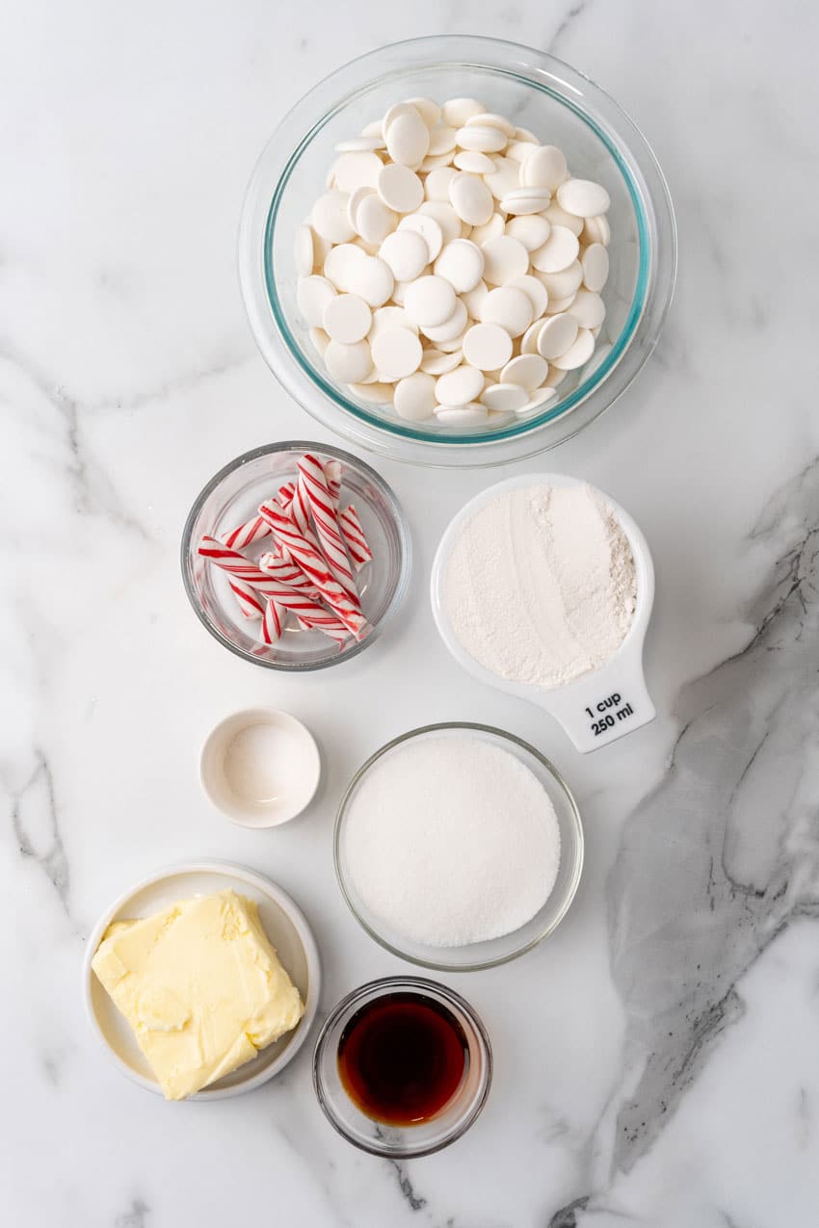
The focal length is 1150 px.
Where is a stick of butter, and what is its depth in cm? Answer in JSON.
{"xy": [199, 989], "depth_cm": 49.1}
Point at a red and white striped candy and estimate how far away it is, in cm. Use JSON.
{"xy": [326, 523], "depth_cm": 48.3}
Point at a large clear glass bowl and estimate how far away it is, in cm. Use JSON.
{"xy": [533, 110], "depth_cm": 49.9}
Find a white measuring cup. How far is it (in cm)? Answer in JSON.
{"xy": [594, 689], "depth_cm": 46.7}
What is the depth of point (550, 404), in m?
0.490
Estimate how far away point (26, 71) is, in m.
0.520
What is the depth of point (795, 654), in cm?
53.1
